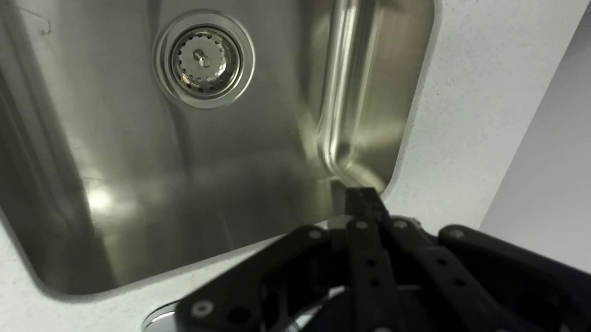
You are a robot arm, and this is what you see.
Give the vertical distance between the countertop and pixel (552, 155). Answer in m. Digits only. 0.027
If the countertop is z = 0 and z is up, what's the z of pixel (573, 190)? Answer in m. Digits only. 0.076
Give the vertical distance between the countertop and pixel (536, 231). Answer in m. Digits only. 0.068
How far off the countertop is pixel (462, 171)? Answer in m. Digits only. 0.000
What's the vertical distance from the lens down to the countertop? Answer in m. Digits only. 0.249
